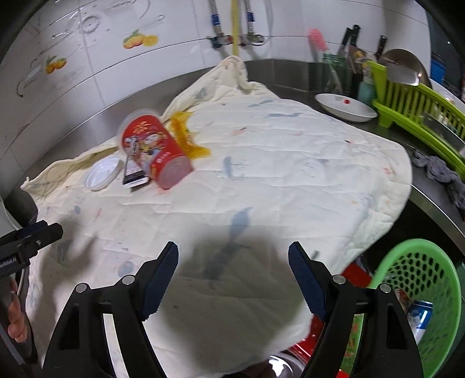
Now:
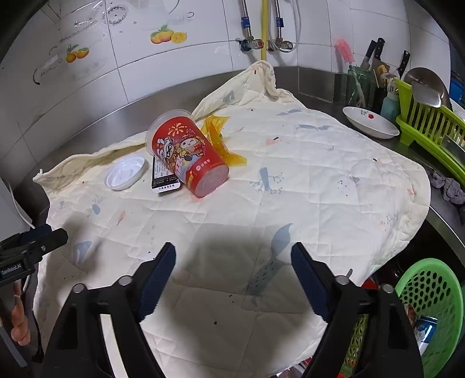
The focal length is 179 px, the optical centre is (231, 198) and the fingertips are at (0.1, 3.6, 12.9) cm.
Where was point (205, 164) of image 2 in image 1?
[165, 157]
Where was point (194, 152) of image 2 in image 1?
[156, 146]
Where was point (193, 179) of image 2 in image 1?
[156, 172]
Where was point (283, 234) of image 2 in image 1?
[243, 218]
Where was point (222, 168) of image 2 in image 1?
[183, 159]
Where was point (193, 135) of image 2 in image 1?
[155, 131]
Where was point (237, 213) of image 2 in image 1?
[197, 201]
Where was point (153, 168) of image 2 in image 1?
[126, 166]
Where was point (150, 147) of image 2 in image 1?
[120, 146]
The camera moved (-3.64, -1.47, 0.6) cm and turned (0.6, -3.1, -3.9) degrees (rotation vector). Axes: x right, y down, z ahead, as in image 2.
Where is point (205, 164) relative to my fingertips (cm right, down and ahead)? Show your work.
In image 1: (165, 157)
Lens distortion: too large to triangulate
Depth ≈ 20.6 cm
Right of the camera = (x − centre x) × depth ÷ focal length = (205 − 231) × 20.6 ÷ 179 = -3.0 cm
Down from the camera = (y − centre y) × depth ÷ focal length = (164 − 198) × 20.6 ÷ 179 = -3.9 cm
From the fingertips = (right, down, depth) − fingertips = (-3.0, -3.9, 20.6) − (0.1, 3.6, 12.9) = (-3.1, -7.5, 7.7) cm
Between the fingers? no
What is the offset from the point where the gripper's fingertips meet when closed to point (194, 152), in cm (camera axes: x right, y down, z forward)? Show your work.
In image 1: (156, 146)
Lens distortion: too large to triangulate
Depth ≈ 21.0 cm
Right of the camera ≈ -4.5 cm
Down from the camera ≈ -5.5 cm
From the fingertips = (right, down, depth) − fingertips = (-4.5, -5.5, 21.0) − (0.1, 3.6, 12.9) = (-4.6, -9.1, 8.1) cm
Between the fingers? no
